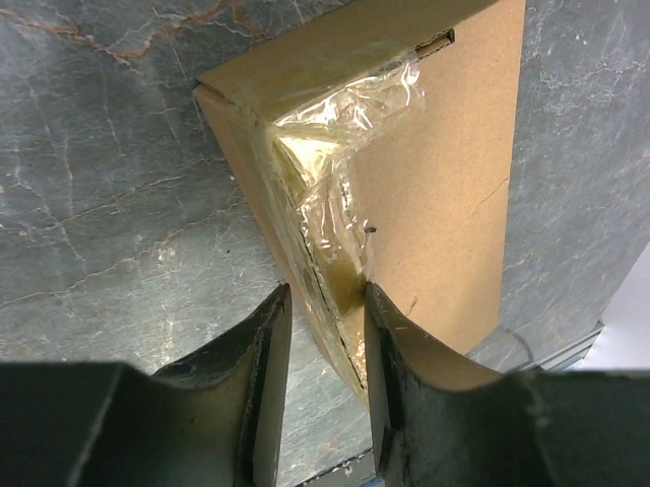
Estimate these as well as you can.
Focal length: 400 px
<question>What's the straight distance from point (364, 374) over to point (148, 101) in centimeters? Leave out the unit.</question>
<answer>12.9</answer>
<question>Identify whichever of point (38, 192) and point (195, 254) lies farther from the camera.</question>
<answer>point (195, 254)</answer>
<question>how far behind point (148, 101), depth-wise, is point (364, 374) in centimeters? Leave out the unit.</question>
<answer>4.5</answer>
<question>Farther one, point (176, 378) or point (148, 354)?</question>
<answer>point (148, 354)</answer>
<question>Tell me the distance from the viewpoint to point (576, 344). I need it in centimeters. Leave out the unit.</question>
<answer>61.8</answer>
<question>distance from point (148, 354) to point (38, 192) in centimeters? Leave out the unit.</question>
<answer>8.1</answer>
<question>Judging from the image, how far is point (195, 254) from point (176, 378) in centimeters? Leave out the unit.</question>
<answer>9.6</answer>
